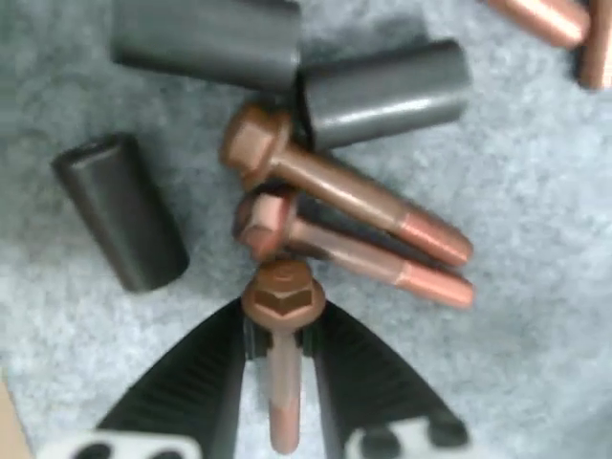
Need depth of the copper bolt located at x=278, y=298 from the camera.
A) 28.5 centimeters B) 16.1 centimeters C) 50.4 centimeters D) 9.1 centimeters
D)
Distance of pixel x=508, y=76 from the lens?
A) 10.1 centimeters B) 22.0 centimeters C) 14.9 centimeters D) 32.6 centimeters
A)
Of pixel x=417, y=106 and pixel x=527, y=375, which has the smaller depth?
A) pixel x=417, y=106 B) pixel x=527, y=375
A)
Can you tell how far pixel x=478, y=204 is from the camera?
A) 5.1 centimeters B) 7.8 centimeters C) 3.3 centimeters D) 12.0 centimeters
D)
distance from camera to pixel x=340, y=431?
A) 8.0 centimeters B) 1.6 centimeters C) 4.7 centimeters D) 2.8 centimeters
A)
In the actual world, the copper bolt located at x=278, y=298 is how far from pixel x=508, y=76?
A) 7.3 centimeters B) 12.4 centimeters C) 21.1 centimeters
A)
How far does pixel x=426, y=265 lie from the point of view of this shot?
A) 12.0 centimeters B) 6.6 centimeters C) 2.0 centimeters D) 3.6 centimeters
A)
